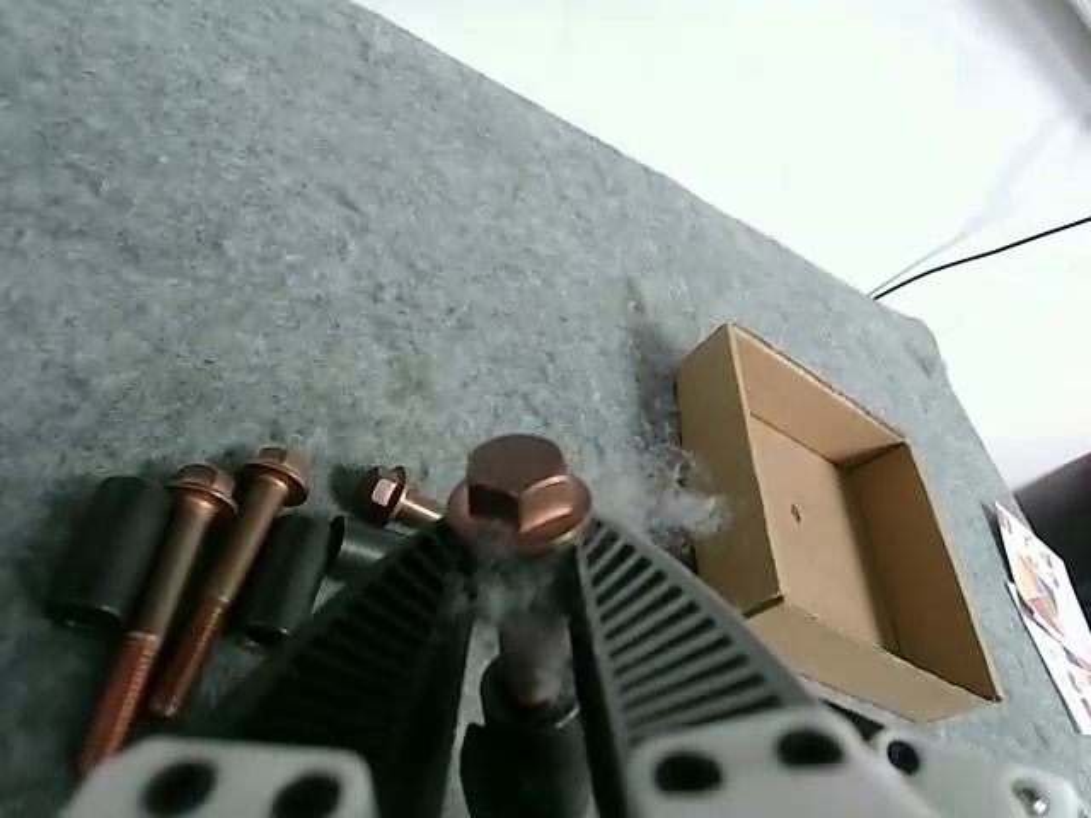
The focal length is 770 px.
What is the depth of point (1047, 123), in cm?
56.8
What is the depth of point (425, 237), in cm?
32.8
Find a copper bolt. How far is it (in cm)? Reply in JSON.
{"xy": [275, 476], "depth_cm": 20.9}
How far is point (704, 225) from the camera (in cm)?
53.0
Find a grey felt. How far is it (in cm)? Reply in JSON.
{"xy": [290, 229], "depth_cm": 28.1}
